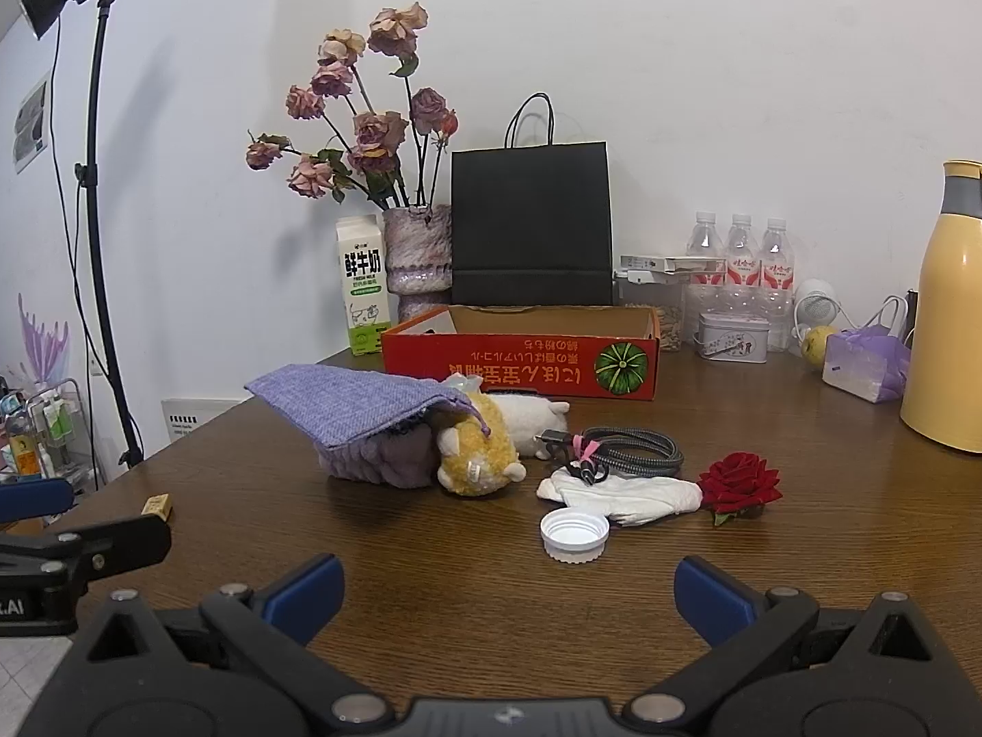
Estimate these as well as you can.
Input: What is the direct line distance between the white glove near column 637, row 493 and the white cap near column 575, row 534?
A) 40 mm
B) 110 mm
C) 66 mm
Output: C
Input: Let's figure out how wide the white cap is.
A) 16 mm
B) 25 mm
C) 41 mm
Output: C
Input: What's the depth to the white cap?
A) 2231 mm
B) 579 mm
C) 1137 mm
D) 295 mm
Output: D
